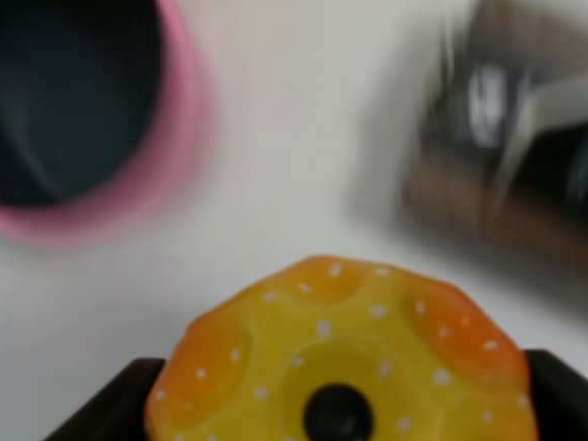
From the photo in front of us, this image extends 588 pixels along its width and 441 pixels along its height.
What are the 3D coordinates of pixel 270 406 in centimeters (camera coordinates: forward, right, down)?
(8.0, -0.3, 2.4)

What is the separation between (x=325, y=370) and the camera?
0.082 m

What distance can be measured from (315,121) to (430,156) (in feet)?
0.133

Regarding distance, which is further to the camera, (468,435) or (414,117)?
(414,117)

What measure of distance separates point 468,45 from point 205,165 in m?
0.098

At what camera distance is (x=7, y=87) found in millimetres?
214

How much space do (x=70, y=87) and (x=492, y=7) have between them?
146 millimetres

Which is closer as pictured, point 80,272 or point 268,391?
point 268,391

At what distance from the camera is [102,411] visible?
8.8cm

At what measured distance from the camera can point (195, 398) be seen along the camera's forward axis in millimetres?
83

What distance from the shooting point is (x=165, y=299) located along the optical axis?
21.6 centimetres

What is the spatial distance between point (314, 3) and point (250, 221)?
0.077 meters

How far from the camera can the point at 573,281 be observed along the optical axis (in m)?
0.207

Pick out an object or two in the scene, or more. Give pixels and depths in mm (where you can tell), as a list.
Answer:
- pink plastic saucepan (185, 108): 215 mm
- glossy yellow-orange bumpy ball (337, 342)
- brown cardboard box (515, 180)

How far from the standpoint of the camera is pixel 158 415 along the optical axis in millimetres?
85

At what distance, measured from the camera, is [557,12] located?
0.214 metres

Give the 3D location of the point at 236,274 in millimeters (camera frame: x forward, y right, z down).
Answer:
(215, -20, 19)
